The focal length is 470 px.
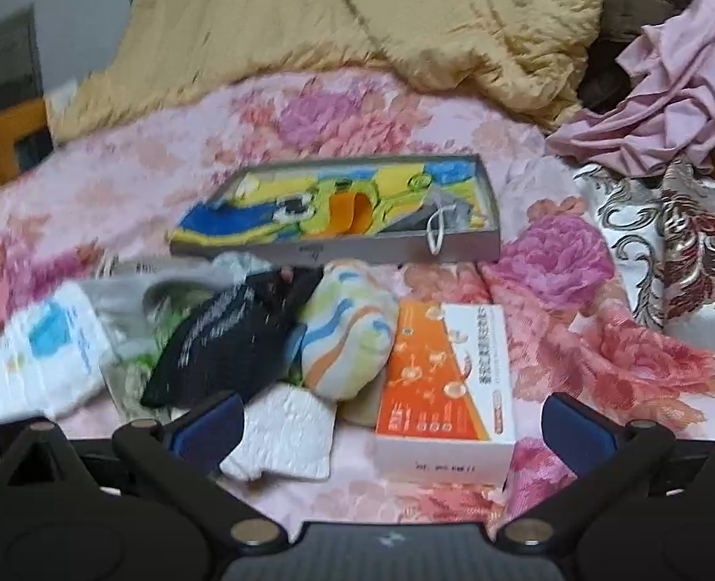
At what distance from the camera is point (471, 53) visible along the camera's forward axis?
2.119ft

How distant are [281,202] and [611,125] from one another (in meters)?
0.44

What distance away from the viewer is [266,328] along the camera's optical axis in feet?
0.86

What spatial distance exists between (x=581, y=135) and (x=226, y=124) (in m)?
0.55

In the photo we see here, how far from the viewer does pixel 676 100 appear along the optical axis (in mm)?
428

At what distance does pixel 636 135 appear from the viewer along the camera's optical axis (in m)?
0.48

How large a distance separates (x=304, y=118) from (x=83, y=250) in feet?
1.40

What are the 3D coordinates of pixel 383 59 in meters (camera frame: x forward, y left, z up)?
(0.758, -0.041, 0.409)

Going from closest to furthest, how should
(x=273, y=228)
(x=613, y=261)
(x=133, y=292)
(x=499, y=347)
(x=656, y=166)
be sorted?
1. (x=499, y=347)
2. (x=133, y=292)
3. (x=613, y=261)
4. (x=656, y=166)
5. (x=273, y=228)

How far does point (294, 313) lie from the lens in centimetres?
29.0

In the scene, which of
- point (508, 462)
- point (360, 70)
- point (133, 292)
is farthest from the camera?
point (360, 70)

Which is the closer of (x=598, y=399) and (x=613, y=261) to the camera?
(x=598, y=399)

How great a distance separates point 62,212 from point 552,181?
58.7 centimetres

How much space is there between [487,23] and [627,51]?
283mm

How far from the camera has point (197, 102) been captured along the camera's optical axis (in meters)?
0.79

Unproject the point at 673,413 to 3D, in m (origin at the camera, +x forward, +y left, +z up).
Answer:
(0.201, -0.166, -0.066)

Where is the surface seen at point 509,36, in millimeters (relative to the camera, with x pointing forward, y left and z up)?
(688, -255, 437)

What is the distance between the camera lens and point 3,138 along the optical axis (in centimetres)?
61.9

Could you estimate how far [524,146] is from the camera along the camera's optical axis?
0.66 m

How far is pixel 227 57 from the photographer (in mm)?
806

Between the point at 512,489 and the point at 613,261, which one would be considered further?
the point at 613,261

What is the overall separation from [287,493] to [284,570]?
221 mm

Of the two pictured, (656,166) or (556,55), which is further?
(556,55)
